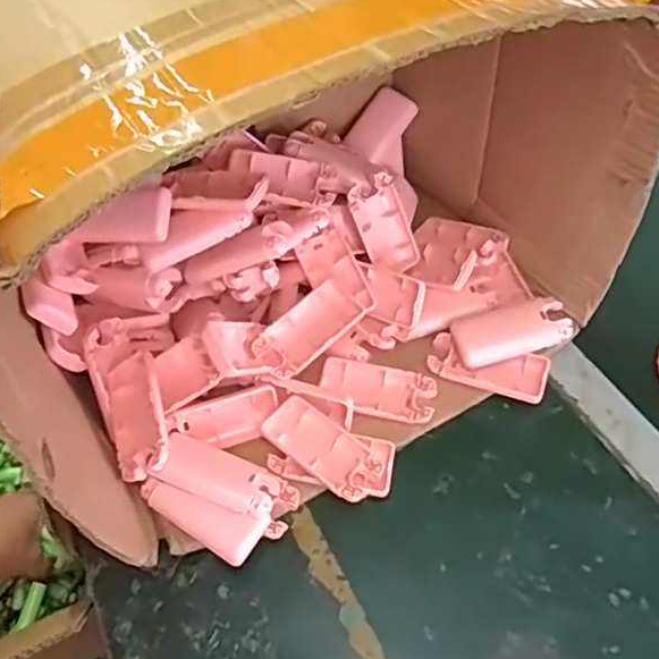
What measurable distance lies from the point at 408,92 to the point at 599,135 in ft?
0.724

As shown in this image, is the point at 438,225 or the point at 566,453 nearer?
the point at 566,453

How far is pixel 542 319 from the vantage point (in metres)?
0.562

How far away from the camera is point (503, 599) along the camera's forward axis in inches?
18.78

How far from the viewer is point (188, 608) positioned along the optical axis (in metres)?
0.475

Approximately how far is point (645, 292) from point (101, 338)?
0.804 metres

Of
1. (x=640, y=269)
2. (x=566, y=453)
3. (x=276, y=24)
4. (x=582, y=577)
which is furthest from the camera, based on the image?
(x=640, y=269)

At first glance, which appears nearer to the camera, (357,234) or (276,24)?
(276,24)

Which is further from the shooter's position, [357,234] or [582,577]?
[357,234]

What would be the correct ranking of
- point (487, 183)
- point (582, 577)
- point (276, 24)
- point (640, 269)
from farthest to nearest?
point (640, 269) > point (487, 183) > point (582, 577) > point (276, 24)

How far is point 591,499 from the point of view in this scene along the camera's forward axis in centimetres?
51.2

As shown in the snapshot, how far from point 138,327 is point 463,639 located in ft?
1.084

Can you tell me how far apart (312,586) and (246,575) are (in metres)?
0.049

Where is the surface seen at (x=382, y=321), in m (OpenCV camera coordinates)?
(0.046, -0.008, 0.581)

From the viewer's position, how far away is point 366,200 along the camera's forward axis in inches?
22.65

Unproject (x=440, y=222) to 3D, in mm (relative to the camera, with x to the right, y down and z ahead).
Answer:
(110, -107, 656)

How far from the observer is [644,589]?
477mm

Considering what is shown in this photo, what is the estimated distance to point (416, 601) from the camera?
0.478 meters

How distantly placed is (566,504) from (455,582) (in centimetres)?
10.4

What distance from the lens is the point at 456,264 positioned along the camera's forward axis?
23.40 inches

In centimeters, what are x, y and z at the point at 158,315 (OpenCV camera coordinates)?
(-14.2, -1.2, 53.8)

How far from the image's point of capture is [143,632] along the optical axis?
0.468m

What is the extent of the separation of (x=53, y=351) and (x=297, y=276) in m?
0.214
